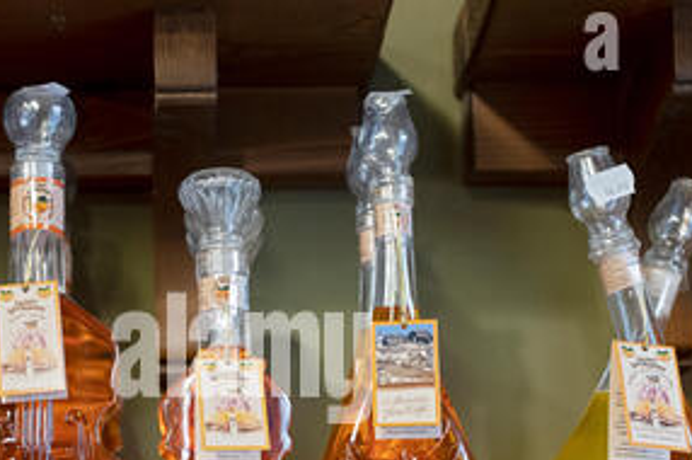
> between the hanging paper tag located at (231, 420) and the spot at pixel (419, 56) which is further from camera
The spot at pixel (419, 56)
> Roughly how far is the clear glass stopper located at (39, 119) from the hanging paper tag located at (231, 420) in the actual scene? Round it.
Approx. 0.2 m
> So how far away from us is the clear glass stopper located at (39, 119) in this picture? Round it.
Approx. 1.3 m
